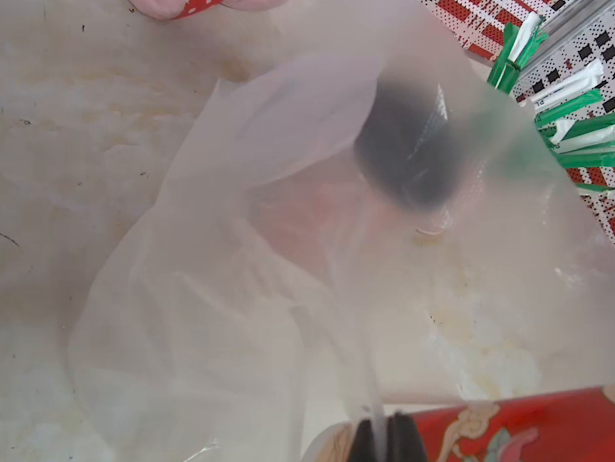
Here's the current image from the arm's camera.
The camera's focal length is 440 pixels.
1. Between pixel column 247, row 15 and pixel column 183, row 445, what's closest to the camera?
pixel column 183, row 445
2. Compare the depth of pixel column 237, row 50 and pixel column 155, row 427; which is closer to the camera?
pixel column 155, row 427
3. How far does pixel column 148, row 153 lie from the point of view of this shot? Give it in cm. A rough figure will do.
37
